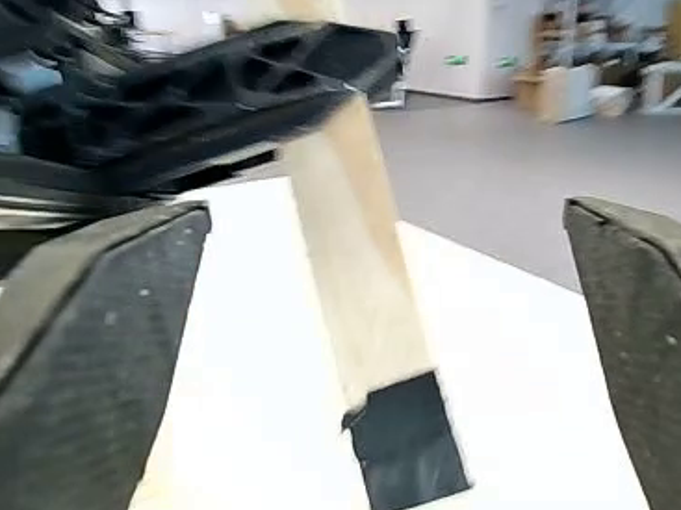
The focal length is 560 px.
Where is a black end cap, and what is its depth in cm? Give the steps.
Position in the image: (403, 444)
Opposite edges: (358, 459), (451, 429)
Size in the image = √((451 − 358)² + (459 − 429)²) = 98 px
Real size ≈ 2.6 cm
Distance from the camera = focal length × real size ÷ size in the image = 560 × 2.6 ÷ 98 = 14.9 cm
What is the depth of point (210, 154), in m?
0.134
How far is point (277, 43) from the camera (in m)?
0.132
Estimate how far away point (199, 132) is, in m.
0.132
